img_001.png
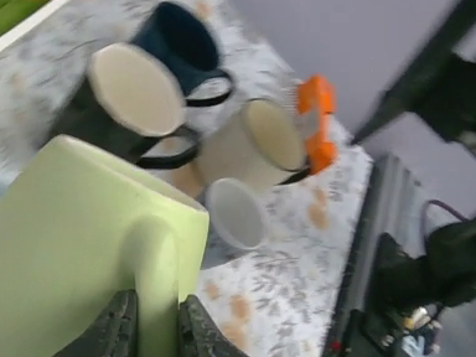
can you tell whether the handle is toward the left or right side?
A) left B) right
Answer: A) left
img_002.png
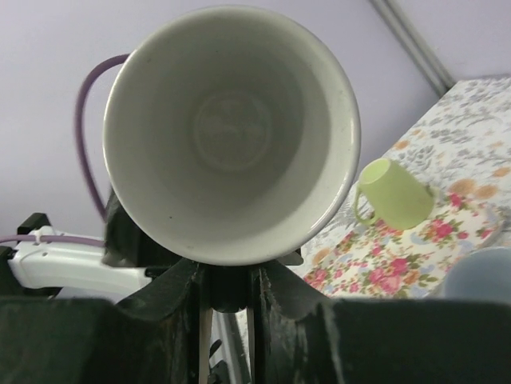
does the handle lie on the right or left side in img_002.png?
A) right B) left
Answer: A) right
